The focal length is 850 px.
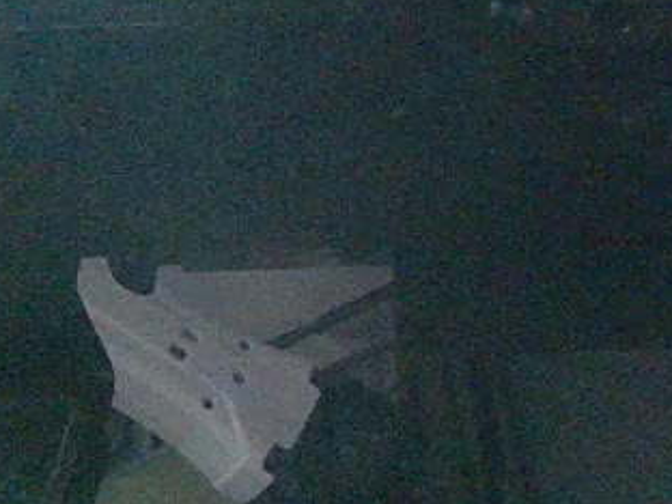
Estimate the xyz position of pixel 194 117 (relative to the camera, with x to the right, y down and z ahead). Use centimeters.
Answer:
(-0.9, -0.9, 5.5)

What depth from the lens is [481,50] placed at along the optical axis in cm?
5.3

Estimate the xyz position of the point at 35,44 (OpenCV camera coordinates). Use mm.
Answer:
(-18, -12, 52)

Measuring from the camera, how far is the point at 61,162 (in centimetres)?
5.7

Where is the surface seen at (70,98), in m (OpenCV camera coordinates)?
(-0.016, -0.010, 0.054)

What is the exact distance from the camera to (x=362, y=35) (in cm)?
5.3

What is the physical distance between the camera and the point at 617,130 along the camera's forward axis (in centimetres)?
5.6

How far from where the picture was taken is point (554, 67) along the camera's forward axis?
0.054 m

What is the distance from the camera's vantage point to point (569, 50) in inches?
2.09

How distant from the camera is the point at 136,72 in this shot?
5.3cm

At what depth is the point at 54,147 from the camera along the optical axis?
0.184 ft

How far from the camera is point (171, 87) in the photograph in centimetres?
5.4
